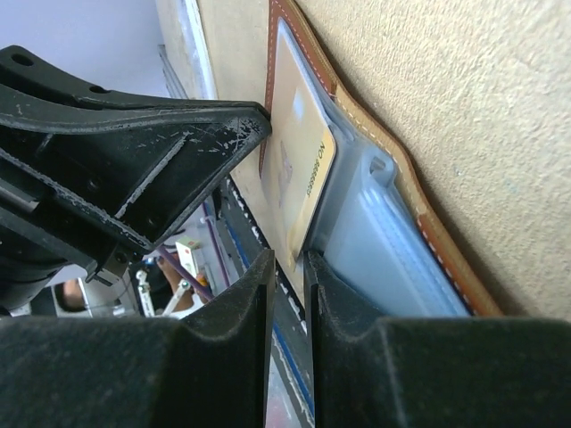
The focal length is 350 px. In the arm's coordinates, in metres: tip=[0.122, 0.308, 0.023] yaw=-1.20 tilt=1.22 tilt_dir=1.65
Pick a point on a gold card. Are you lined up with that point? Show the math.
Gold card: at (300, 149)
Spot straight below the gripper: (298, 253)
Offset right in the picture ≈ -0.003 m
Offset up in the picture ≈ 0.047 m
Picture right, in the arm's axes = (cos(yaw), sin(yaw)) = (cos(-1.20), sin(-1.20)) = (0.362, -0.932)
Picture up, in the arm's axes = (-sin(yaw), cos(yaw)) = (0.932, 0.362)
Move = offset right × picture right + offset up × picture up = -0.003 × (0.362, -0.932) + 0.047 × (0.932, 0.362) = (0.043, 0.020) m
Goal = tip + move = (0.122, 0.308) + (0.043, 0.020) = (0.165, 0.328) m
Distance to move = √(0.043² + 0.020²) = 0.047 m
Lined up (within 0.02 m)? 0.047 ≥ 0.02, so no
